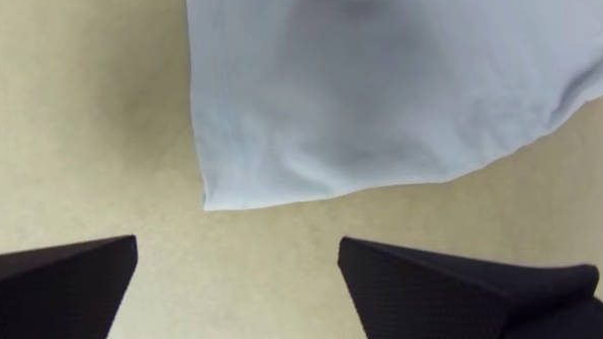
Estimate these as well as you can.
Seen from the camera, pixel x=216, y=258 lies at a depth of 6 inches.
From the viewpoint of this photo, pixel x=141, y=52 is 6 inches away.
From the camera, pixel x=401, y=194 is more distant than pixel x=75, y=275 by 5 inches.
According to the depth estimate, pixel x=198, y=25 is 6 inches from the camera.
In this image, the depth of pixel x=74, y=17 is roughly 6 inches.
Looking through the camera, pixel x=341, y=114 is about 7 inches away.
